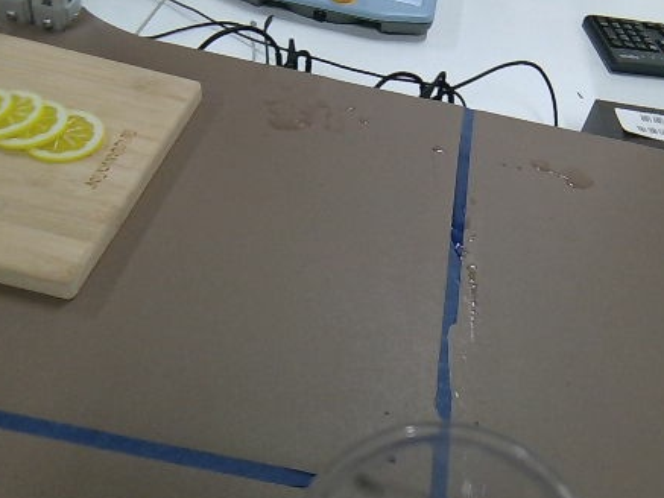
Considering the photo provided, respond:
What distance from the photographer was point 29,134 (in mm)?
514

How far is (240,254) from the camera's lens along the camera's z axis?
49.2 cm

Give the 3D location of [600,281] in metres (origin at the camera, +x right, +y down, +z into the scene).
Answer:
(0.201, 0.024, 0.516)

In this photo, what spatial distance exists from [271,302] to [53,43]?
339 mm

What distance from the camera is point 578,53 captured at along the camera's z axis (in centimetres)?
98.8

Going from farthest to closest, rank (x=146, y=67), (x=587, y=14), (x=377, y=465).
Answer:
(x=587, y=14), (x=146, y=67), (x=377, y=465)

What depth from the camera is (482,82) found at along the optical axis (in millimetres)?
896

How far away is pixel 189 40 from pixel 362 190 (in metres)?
0.426

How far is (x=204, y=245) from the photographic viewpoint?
49.3 cm

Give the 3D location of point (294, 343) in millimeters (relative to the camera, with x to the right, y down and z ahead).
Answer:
(-24, 60, 442)

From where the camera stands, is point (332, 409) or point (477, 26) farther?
point (477, 26)

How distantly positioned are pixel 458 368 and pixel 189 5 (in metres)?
0.681

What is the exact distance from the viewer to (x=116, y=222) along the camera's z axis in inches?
19.03

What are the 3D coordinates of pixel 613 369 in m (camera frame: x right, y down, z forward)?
(0.188, 0.081, 0.458)

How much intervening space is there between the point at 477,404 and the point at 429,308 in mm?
78

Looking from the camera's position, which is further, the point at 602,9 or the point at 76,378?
the point at 602,9

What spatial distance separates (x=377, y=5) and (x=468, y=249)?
1.745 ft

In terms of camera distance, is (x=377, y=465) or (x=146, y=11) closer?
(x=377, y=465)

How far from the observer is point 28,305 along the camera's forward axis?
1.440ft

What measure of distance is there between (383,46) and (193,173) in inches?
18.38

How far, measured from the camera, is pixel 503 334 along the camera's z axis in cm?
46.8

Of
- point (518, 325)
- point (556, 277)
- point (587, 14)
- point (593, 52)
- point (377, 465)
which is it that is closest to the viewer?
point (377, 465)

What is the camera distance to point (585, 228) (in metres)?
0.556
